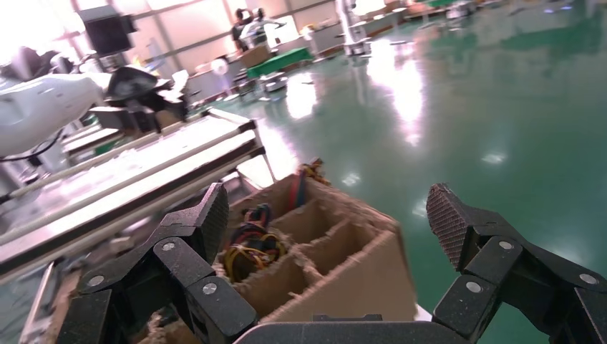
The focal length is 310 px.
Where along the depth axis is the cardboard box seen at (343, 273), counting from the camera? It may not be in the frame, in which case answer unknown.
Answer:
12.6 inches
